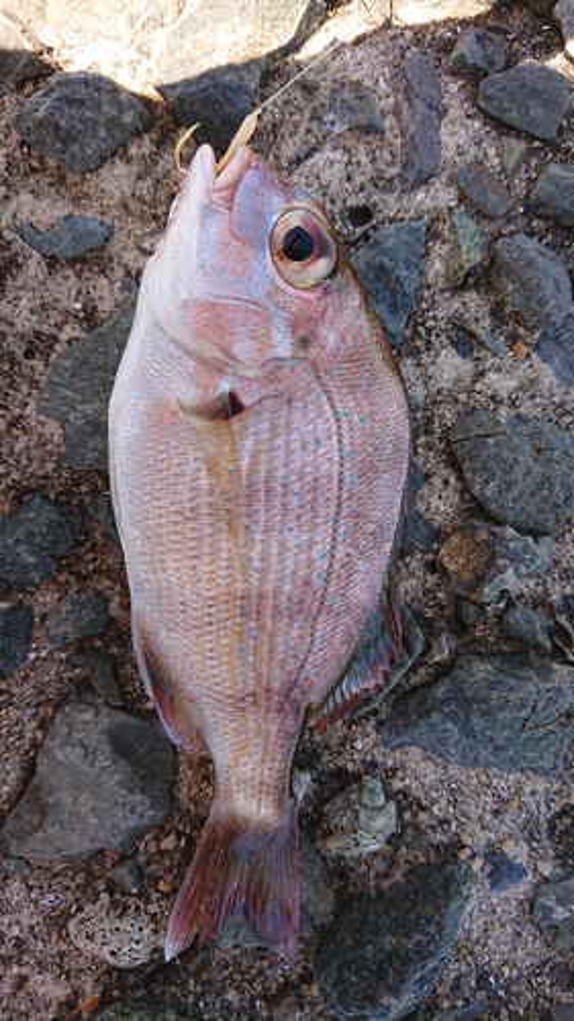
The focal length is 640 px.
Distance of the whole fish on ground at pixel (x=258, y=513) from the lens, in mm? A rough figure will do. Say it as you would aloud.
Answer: One hundred fifty-eight millimetres
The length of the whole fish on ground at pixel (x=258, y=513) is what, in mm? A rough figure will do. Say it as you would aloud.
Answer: One hundred ninety-six millimetres
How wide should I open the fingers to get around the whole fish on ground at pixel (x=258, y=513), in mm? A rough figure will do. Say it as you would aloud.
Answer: Seventy-one millimetres
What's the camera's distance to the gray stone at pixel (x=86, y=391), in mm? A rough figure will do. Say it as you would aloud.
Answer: One hundred ninety-nine millimetres
